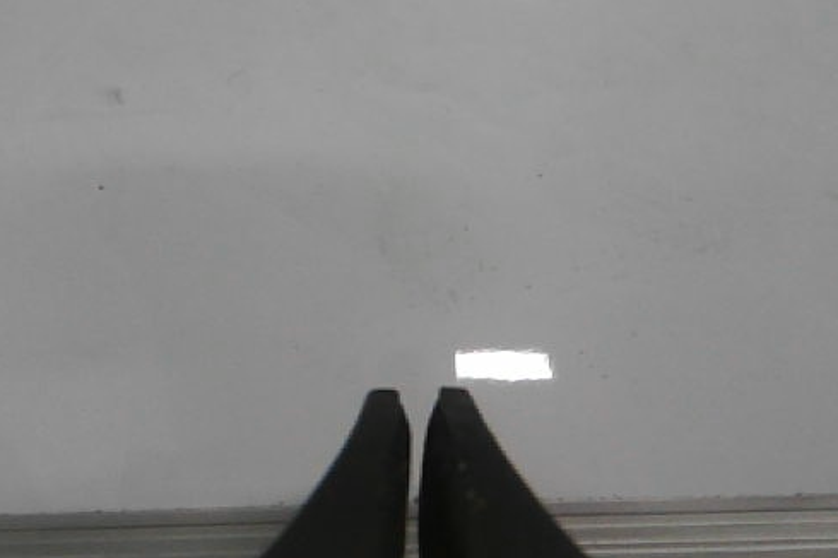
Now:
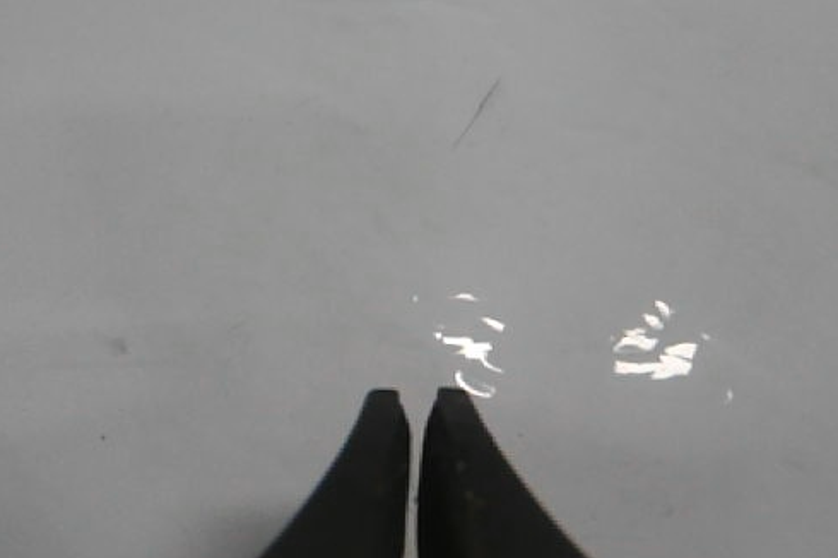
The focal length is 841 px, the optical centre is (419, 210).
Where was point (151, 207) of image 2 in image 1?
out of view
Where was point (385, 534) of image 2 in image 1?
on the gripper
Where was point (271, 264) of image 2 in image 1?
[271, 3]
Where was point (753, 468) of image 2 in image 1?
[792, 199]
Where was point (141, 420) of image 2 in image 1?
[139, 162]
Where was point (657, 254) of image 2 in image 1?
out of view
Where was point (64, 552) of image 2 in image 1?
[61, 297]
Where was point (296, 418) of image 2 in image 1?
[303, 158]
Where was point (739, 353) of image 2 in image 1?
[772, 80]
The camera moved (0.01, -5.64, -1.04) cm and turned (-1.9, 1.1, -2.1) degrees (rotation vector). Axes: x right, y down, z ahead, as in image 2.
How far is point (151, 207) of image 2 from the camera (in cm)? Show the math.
Same point in image 1: out of view, so can't triangulate
Estimated depth ≈ 16.8 cm
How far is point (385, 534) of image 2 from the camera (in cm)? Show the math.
Same point in image 1: it moves with the camera, so can't triangulate
Estimated depth ≈ 7.8 cm
